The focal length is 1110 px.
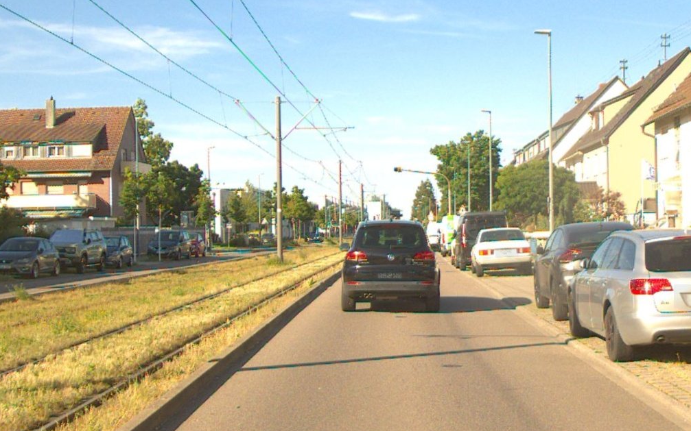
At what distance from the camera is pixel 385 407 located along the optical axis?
9.58 metres

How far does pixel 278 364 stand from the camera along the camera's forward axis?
12511 mm

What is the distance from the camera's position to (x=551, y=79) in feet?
140

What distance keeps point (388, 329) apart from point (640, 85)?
54453mm

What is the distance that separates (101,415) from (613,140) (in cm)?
5605

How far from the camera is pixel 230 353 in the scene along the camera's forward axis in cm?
1261

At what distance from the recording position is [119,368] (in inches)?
488

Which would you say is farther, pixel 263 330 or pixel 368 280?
pixel 368 280

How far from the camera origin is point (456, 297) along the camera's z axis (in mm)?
24576

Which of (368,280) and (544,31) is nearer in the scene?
(368,280)

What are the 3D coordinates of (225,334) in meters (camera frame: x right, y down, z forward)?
(-1.69, 1.60, 15.69)

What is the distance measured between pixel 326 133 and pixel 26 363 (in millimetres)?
36781

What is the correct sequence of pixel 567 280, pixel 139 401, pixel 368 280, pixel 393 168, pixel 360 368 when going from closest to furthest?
pixel 139 401 < pixel 360 368 < pixel 567 280 < pixel 368 280 < pixel 393 168

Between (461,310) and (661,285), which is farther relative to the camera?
(461,310)

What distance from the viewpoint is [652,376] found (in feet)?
36.7

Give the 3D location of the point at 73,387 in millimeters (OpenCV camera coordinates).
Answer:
(-2659, 1602, 10960)

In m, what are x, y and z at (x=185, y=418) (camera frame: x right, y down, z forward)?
(-1.29, 1.57, 9.05)

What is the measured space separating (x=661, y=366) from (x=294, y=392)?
4.13 meters

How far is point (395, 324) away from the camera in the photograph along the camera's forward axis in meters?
17.8

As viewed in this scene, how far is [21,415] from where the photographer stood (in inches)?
363

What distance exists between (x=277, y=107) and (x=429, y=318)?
31636mm

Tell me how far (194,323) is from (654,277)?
8.28 metres

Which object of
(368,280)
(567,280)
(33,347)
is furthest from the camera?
(368,280)
